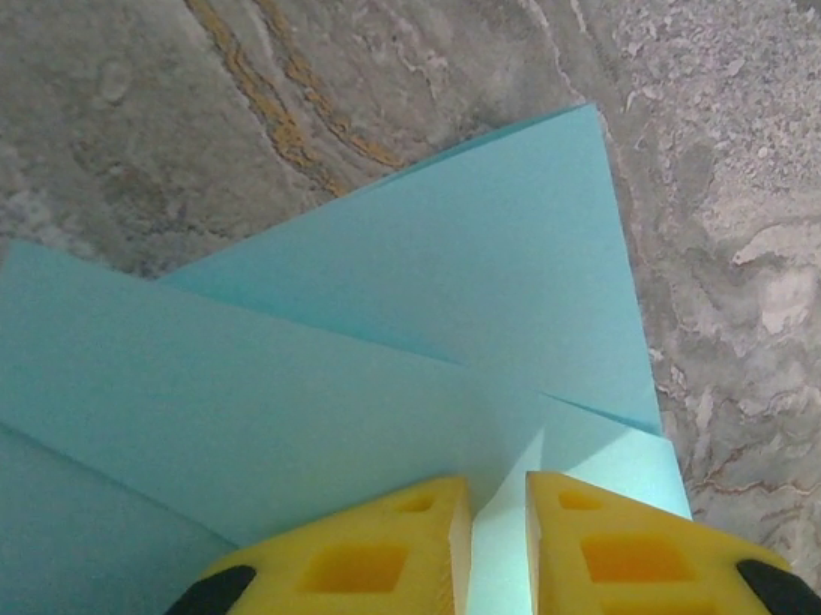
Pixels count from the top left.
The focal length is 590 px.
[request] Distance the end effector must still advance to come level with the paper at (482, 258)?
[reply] 1.2 centimetres
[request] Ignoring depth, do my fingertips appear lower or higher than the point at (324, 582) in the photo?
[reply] Higher
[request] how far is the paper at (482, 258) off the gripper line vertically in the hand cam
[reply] Up 3.7 centimetres
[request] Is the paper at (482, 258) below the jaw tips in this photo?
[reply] No
